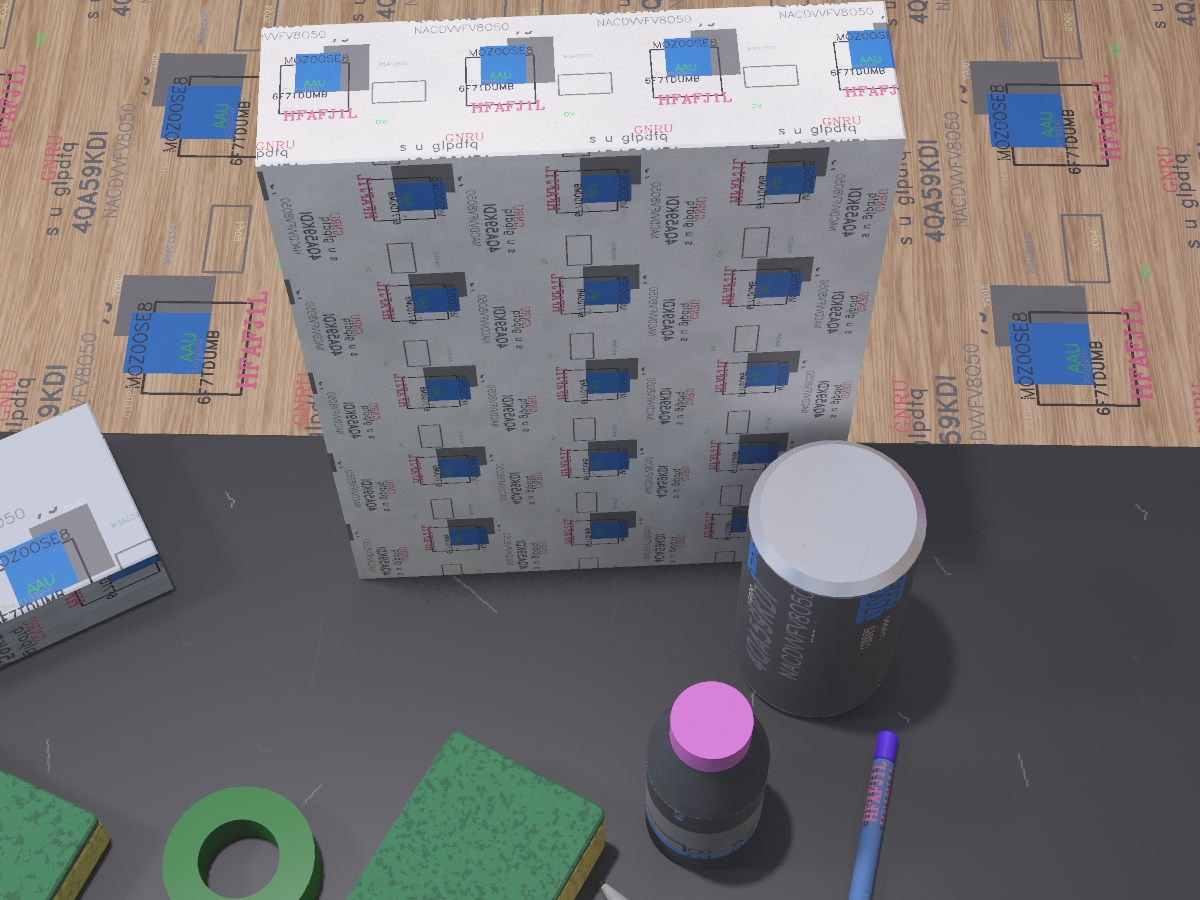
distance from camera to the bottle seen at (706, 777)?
I'd estimate 739 mm.
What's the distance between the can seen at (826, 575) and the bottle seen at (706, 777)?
Just about 85 mm.
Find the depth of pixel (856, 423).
Close to 1866 mm.
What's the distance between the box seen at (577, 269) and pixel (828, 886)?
Best guess: 283 mm.
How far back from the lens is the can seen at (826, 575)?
738 mm.
